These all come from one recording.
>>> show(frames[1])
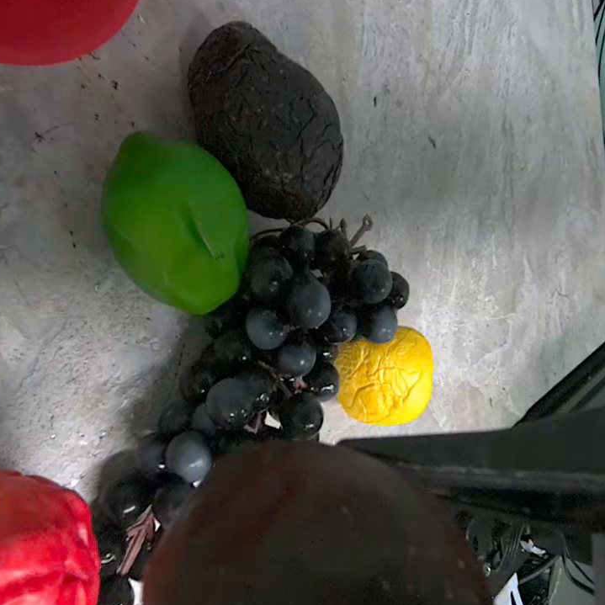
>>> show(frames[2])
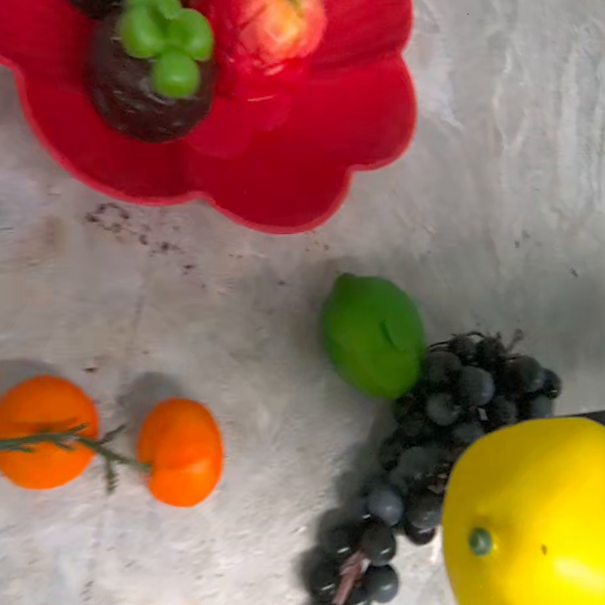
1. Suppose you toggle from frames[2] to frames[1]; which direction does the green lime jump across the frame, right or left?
left
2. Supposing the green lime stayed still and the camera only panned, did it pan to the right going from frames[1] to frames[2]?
no
